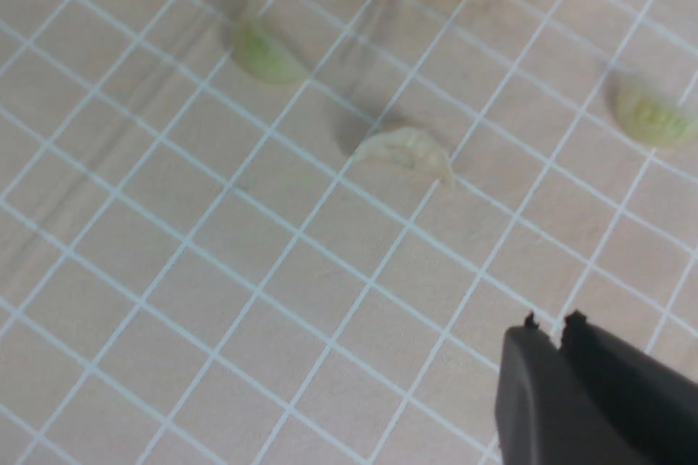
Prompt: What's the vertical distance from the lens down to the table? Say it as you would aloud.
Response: Thirty-six centimetres

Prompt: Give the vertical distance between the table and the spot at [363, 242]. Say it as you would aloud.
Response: Zero centimetres

